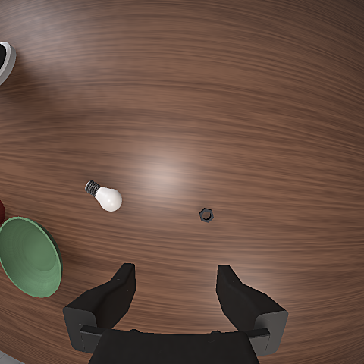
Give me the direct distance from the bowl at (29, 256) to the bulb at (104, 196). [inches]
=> My estimate is 7.1 inches.
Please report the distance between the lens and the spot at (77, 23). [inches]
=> That's 10.3 inches.
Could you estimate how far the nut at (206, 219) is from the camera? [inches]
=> Its depth is about 10.7 inches.
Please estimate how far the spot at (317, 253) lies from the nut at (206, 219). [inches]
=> Around 7.4 inches, point to point.
